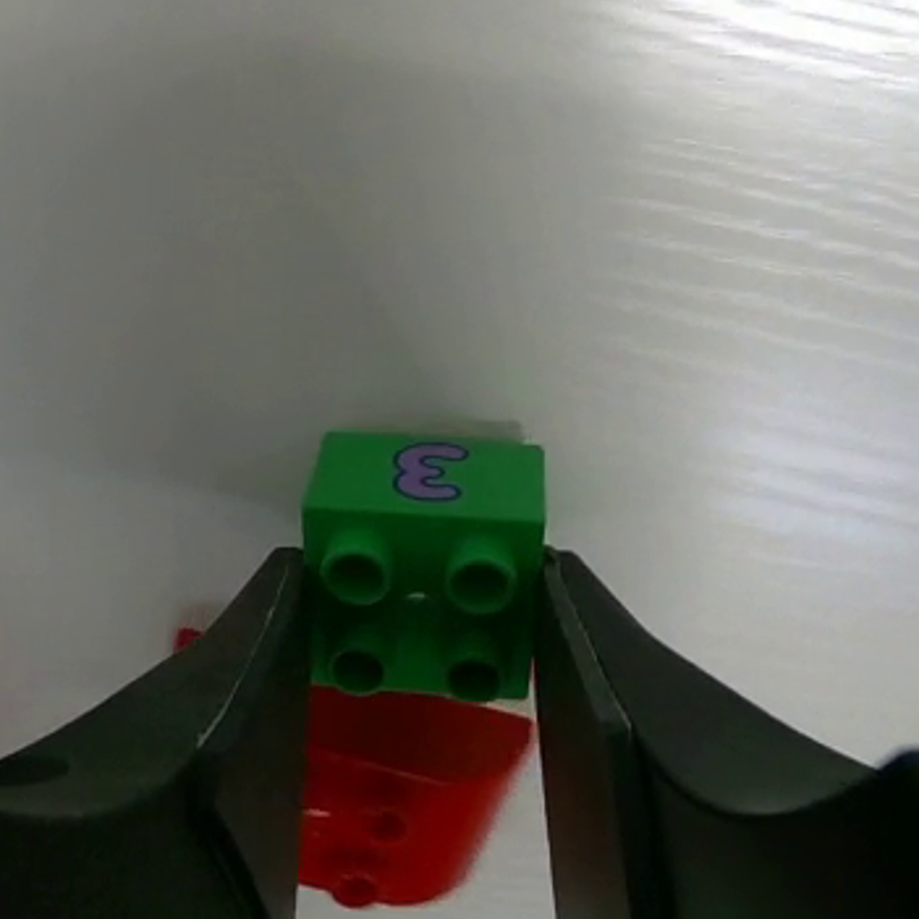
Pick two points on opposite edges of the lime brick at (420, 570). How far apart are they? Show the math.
True span ≈ 3.6 cm
Endpoints: (413, 688), (430, 435)
Apparent span = sqrt((430 - 413)^2 + (688 - 435)^2) = 254 px
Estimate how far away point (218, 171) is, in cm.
13.5
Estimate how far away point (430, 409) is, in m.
0.150
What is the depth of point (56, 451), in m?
0.155
